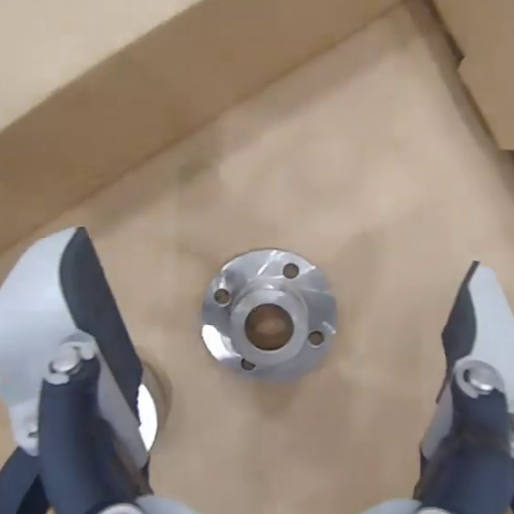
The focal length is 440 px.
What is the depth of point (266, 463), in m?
0.197
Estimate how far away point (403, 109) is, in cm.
18.0
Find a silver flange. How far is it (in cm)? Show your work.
Pixel: (271, 321)
Endpoints: (208, 287), (330, 341)
Apparent size = √((330 − 208)² + (341 − 287)²) = 133 px
Physical size ≈ 5.7 cm
Distance from the camera = focal length × physical size ÷ apparent size = 440 × 5.7 ÷ 133 = 18.9 cm
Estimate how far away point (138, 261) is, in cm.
18.5
